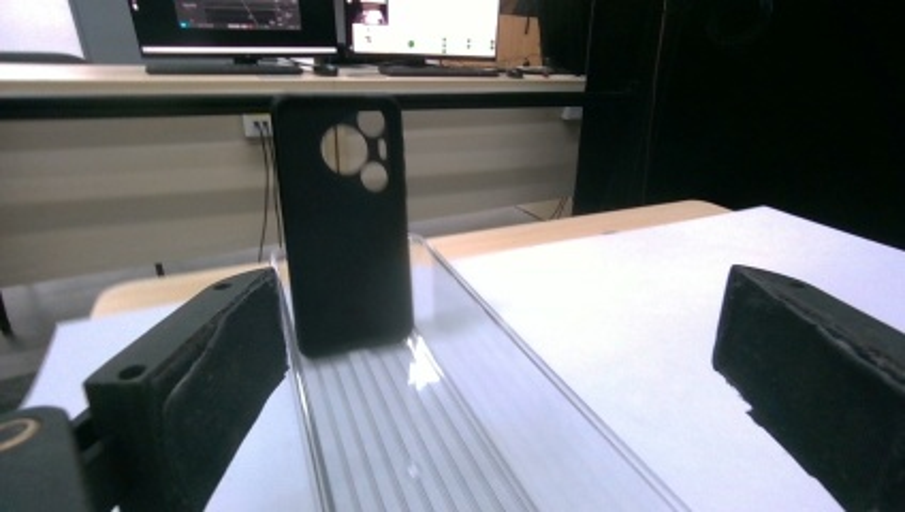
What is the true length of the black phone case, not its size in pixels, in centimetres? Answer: approx. 16.1 cm
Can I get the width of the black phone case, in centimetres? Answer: approx. 7.5 cm
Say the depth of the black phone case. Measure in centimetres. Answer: approx. 29.2 cm
